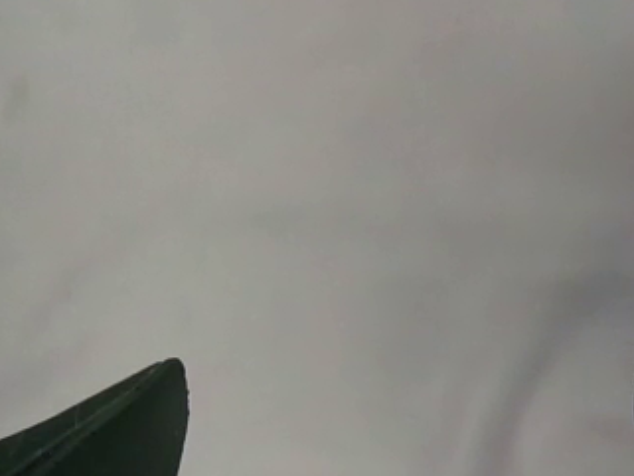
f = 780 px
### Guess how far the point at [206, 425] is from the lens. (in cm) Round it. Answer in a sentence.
Seen from the camera, the point at [206, 425] lies at a depth of 28 cm.

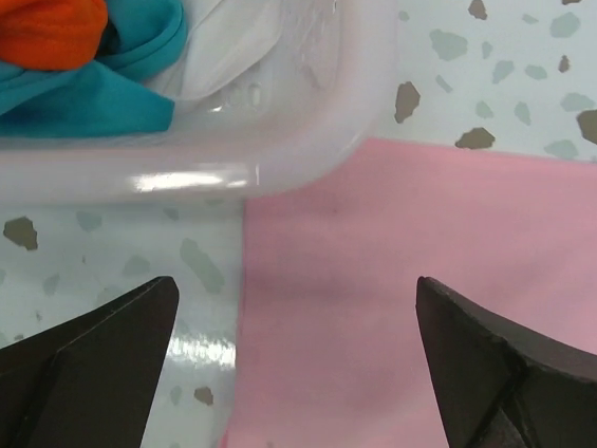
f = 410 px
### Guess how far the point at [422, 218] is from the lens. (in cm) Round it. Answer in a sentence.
Seen from the camera, the point at [422, 218] lies at a depth of 20 cm.

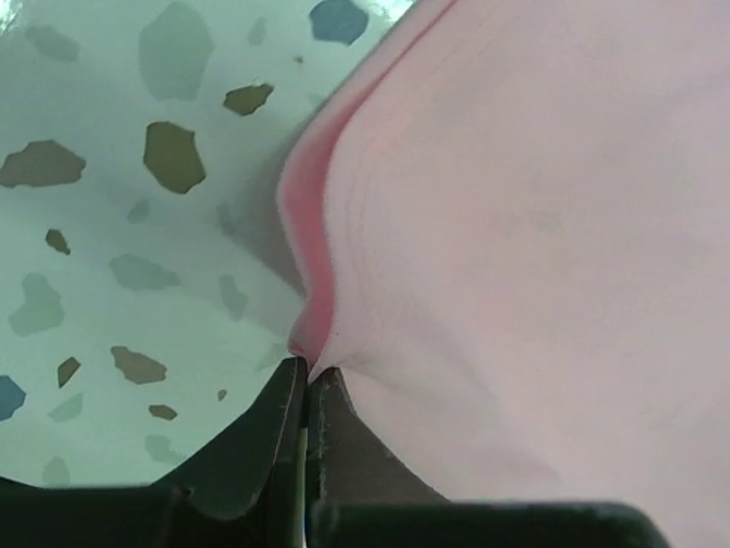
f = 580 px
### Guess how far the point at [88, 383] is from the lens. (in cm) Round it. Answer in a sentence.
Seen from the camera, the point at [88, 383] lies at a depth of 19 cm.

